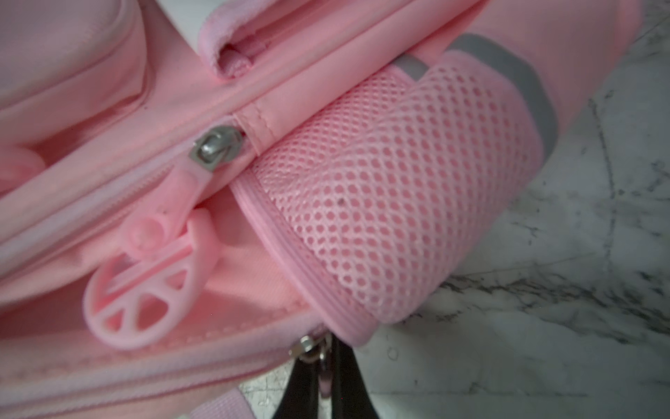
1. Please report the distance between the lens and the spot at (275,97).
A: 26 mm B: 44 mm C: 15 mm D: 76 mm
D
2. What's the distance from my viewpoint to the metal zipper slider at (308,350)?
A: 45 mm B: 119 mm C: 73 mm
C
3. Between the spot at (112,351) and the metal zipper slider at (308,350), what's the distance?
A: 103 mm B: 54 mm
B
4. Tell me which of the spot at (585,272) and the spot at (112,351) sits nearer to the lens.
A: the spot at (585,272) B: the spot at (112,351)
B
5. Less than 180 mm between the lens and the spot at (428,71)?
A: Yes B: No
A
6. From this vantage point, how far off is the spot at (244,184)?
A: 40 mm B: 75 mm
B
